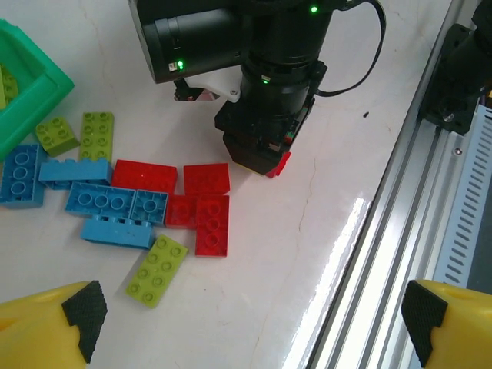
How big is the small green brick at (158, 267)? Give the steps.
True size ≈ 6.3 cm
Endpoints: (139, 300), (175, 241)
Size in pixels = √((175 - 139)² + (300 - 241)²) = 69 px
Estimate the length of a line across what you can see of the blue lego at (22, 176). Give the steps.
True size ≈ 6.6 cm
Endpoints: (20, 207), (25, 144)
Size in pixels = √((25 - 20)² + (207 - 144)²) = 63 px
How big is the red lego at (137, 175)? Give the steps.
True size ≈ 6.6 cm
Endpoints: (114, 172), (176, 181)
Size in pixels = √((176 - 114)² + (181 - 172)²) = 63 px
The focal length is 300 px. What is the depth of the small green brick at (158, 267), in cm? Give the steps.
Depth = focal length · true size / size in pixels = 300 · 6.3 / 69 = 27.4 cm
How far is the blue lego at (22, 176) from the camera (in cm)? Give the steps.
Depth = focal length · true size / size in pixels = 300 · 6.6 / 63 = 31.4 cm
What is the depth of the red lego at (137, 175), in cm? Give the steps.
Depth = focal length · true size / size in pixels = 300 · 6.6 / 63 = 31.4 cm
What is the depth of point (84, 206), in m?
0.30
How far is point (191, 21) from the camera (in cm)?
15.9
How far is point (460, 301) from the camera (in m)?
0.07
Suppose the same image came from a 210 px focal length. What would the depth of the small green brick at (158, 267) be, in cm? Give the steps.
Depth = focal length · true size / size in pixels = 210 · 6.3 / 69 = 19.2 cm
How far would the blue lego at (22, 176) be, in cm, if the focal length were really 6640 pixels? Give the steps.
Depth = focal length · true size / size in pixels = 6640 · 6.6 / 63 = 695.6 cm
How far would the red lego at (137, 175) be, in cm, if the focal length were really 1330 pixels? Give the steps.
Depth = focal length · true size / size in pixels = 1330 · 6.6 / 63 = 139.3 cm
